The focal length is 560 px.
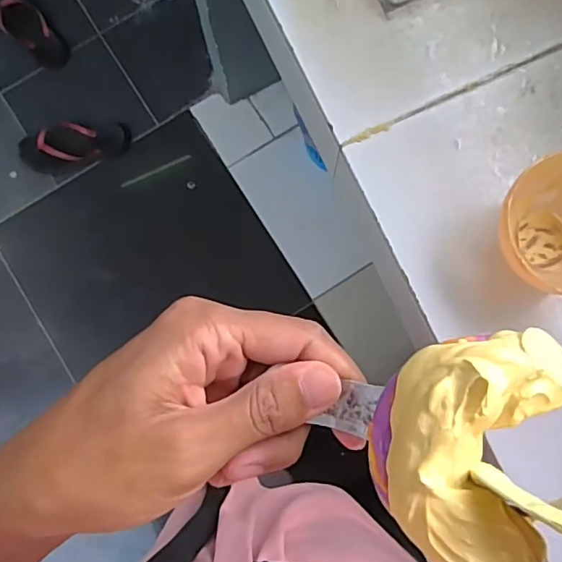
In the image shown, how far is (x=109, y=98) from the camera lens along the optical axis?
1.454 m

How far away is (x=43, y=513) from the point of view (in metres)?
0.176

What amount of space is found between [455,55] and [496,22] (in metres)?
0.057

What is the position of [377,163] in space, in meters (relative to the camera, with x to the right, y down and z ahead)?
(0.096, -0.115, 0.561)

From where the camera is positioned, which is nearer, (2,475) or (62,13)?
(2,475)

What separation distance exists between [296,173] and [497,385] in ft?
4.204

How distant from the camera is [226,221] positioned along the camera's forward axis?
145.0 cm

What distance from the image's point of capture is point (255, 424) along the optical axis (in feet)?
0.605

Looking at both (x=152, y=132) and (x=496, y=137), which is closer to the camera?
(x=496, y=137)

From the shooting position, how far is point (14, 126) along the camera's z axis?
1429 mm

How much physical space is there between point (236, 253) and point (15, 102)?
66.7cm

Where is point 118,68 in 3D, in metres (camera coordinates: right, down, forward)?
(-0.410, -0.535, 1.463)

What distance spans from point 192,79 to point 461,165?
1.060 meters

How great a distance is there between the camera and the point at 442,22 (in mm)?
594

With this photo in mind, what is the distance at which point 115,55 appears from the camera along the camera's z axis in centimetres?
145.9

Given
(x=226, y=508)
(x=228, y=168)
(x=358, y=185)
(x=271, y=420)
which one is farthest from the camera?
(x=228, y=168)

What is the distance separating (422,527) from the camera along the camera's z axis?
149 millimetres

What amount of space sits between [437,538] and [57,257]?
4.744 feet

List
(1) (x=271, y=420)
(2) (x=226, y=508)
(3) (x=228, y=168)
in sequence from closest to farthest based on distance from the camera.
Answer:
(1) (x=271, y=420) → (2) (x=226, y=508) → (3) (x=228, y=168)

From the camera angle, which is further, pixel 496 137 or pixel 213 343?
pixel 496 137

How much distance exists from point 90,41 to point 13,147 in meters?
0.332

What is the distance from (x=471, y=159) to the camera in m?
0.566

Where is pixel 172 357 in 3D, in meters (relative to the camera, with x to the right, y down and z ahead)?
(-0.036, 0.026, 0.190)
